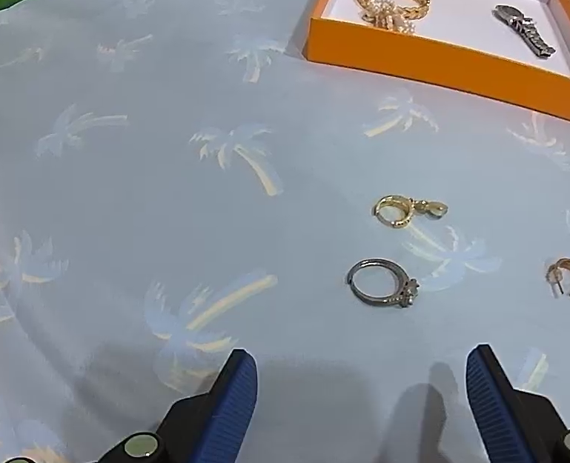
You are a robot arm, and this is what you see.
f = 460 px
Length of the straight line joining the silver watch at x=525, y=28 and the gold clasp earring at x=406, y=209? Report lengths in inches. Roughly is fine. 10
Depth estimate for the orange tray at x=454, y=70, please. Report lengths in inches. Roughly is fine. 10
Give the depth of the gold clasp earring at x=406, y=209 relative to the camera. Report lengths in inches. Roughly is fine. 7
